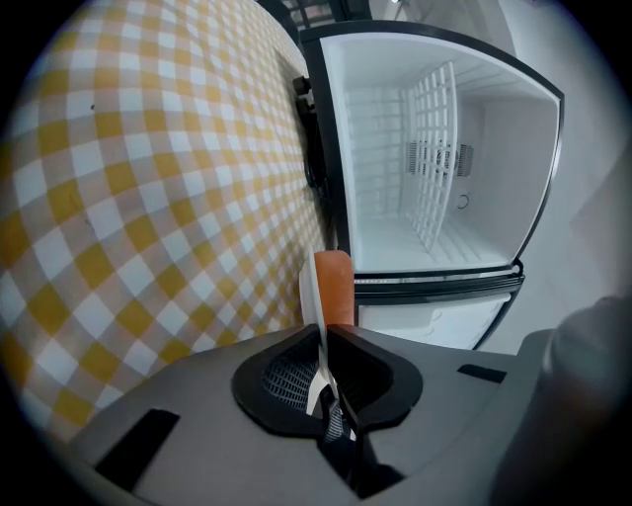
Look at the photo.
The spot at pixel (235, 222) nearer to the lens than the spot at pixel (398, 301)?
Yes

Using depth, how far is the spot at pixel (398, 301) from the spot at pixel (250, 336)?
Approximately 269 millimetres.

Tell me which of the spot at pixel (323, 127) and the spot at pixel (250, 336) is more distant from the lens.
I'd go with the spot at pixel (323, 127).

